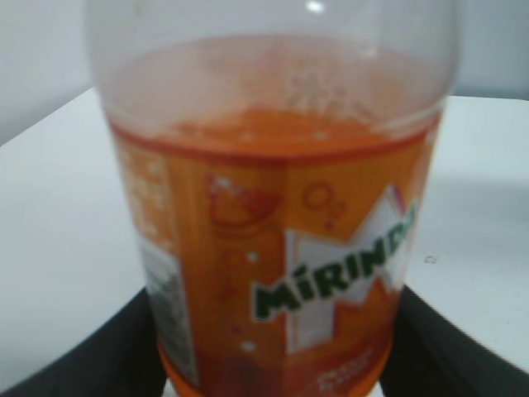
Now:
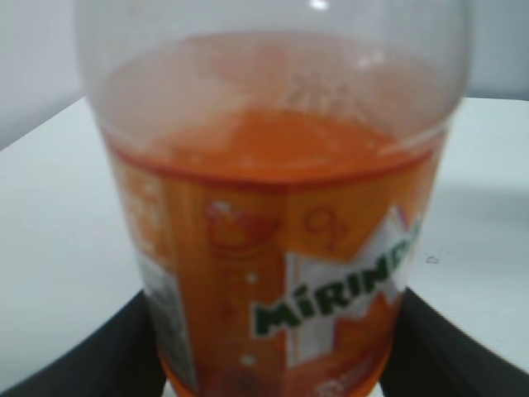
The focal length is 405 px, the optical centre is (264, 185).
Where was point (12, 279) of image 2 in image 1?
[13, 275]
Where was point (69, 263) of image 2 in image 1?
[70, 259]
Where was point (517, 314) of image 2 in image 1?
[513, 313]
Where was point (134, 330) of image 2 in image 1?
on the gripper
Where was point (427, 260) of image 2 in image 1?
[425, 260]
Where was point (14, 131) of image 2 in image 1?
[14, 127]
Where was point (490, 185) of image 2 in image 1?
[488, 185]
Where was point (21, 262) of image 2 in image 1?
[21, 258]
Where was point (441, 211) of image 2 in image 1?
[439, 210]
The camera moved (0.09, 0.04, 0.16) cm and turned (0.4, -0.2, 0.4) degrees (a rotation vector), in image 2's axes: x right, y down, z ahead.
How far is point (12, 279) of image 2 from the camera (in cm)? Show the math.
In image 1: (13, 275)
Lens distortion: small
With the camera's turn undone = (13, 275) rotated by (-0.4, 0.2, -0.4) degrees = (15, 280)
Disparity in x = 15 - 12 = 3 px, too small to triangulate
Depth by eye ≈ 25.5 cm
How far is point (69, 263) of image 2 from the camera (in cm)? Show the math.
In image 1: (70, 259)
Lens distortion: small
With the camera's turn undone = (70, 259) rotated by (-0.4, 0.2, -0.4) degrees = (72, 263)
Disparity in x = 72 - 69 = 3 px, too small to triangulate
Depth by eye ≈ 26.7 cm
